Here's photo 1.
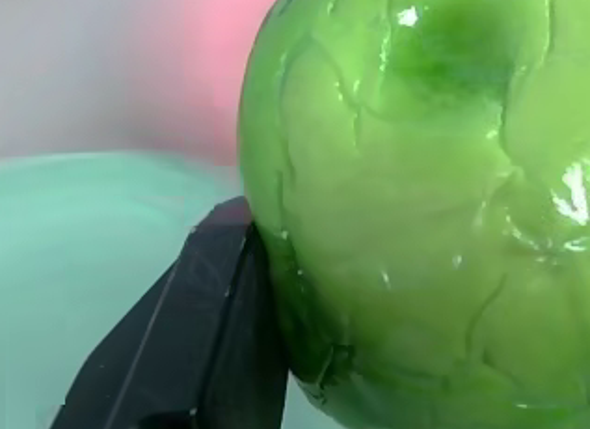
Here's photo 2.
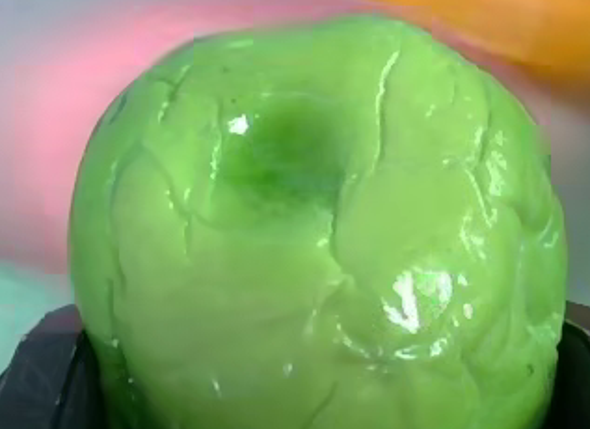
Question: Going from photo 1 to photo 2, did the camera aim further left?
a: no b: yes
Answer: a

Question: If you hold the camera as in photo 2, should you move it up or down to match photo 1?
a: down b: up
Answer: a

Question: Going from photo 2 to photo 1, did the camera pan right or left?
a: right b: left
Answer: b

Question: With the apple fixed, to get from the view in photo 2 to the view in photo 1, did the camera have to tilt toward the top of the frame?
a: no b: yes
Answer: a

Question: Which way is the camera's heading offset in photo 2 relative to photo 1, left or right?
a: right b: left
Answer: a

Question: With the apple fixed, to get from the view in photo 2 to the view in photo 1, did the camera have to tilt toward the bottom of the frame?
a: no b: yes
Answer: b

